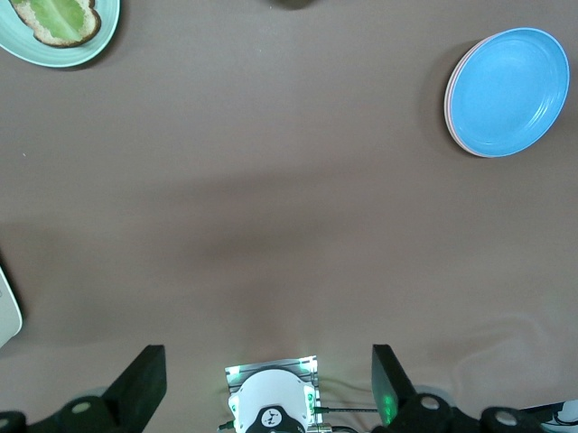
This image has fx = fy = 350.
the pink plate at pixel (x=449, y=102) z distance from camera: 57.1 cm
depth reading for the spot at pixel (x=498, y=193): 66.2 cm
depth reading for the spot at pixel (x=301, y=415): 67.6 cm
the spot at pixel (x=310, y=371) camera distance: 76.0 cm
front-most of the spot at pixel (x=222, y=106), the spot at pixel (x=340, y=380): the spot at pixel (x=222, y=106)
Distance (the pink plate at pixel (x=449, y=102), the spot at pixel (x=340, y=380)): 60.8 cm
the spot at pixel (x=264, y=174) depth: 60.1 cm
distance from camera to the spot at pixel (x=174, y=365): 71.8 cm
